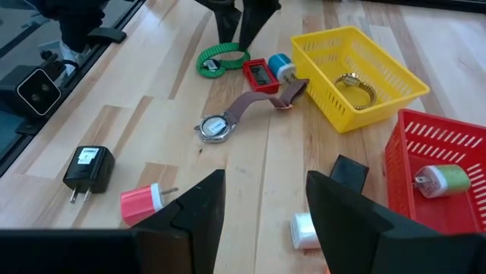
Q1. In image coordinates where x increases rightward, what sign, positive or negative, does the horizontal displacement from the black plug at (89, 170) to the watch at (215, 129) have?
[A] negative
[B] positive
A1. B

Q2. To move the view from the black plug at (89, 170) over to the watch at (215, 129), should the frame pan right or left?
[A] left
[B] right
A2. B

